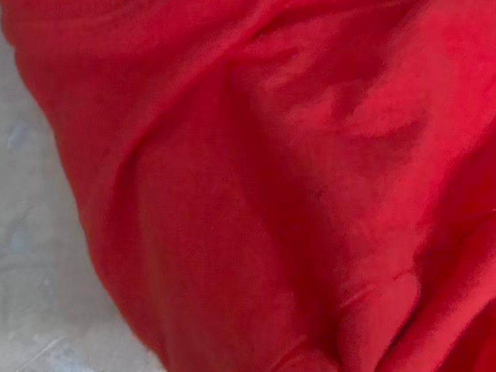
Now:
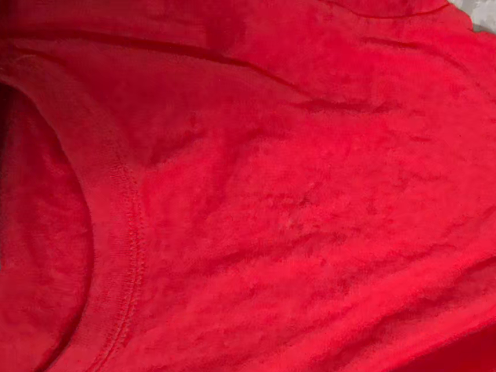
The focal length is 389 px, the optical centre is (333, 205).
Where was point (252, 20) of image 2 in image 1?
out of view
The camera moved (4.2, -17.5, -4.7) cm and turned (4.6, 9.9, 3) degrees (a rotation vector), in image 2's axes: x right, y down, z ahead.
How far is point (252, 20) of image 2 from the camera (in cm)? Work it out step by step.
Match in image 1: out of view, so can't triangulate
Estimated depth: about 22.9 cm
